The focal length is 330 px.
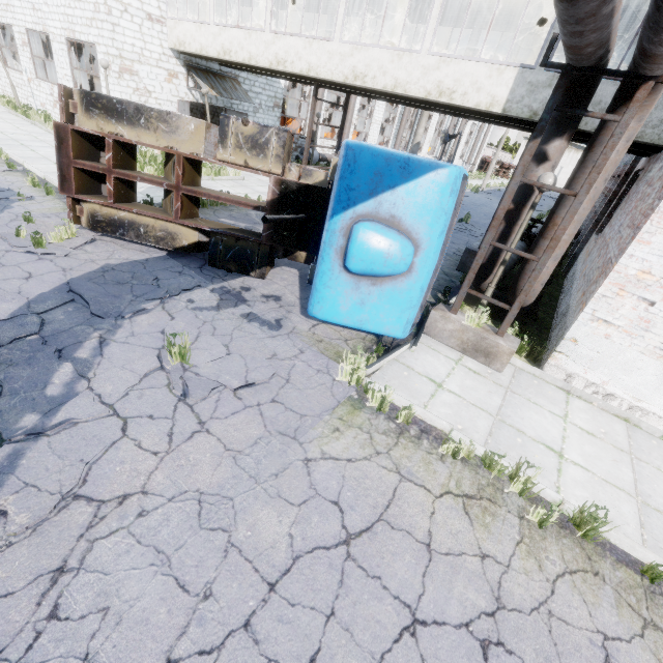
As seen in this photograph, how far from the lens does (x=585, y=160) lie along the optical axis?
5.67m

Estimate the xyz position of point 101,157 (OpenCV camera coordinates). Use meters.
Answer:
(-5.30, -3.99, 7.63)

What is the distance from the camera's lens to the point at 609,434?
5.71 m

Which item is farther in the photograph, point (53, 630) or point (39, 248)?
point (39, 248)

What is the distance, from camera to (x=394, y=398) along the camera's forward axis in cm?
518

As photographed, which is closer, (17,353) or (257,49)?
(17,353)

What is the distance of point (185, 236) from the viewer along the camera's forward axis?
25.3ft

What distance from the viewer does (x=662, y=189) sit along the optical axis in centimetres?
550

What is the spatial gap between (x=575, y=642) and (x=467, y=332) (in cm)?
465

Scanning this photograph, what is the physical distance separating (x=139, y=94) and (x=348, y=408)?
18.3 metres

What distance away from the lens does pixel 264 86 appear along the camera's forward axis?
2006 centimetres

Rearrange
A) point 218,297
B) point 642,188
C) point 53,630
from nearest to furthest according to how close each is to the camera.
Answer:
1. point 53,630
2. point 218,297
3. point 642,188

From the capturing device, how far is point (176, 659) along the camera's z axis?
2.45 m

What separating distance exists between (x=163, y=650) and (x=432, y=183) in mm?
5726

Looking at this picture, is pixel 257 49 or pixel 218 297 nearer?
pixel 218 297

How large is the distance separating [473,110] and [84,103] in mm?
9935

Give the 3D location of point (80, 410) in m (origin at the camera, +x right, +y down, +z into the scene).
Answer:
(-2.98, 0.94, 3.93)

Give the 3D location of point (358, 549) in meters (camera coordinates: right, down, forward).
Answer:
(0.28, 2.20, 3.34)

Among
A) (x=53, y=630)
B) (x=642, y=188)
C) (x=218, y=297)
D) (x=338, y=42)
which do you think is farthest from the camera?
(x=338, y=42)

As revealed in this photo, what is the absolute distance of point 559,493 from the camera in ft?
14.6

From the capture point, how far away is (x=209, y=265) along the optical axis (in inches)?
306

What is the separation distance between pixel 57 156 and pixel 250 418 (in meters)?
7.14

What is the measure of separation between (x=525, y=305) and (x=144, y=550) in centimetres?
782
